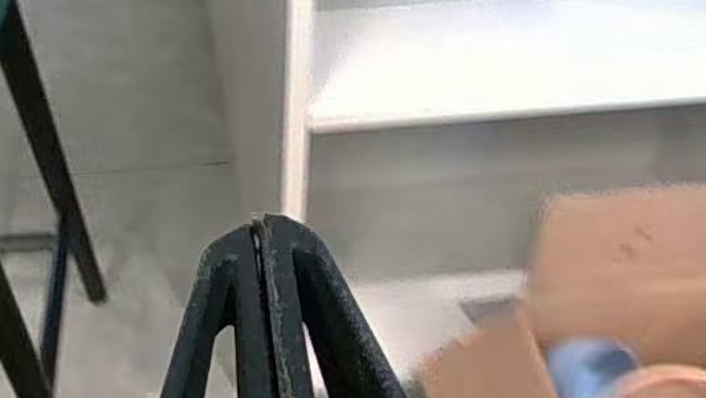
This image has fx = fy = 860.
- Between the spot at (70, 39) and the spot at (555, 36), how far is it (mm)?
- 1144 mm.
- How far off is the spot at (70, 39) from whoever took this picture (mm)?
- 1668 mm.
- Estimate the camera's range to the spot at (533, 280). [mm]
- 859 mm.
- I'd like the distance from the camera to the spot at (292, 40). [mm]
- 643 mm.
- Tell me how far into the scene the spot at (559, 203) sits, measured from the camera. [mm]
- 807 mm.
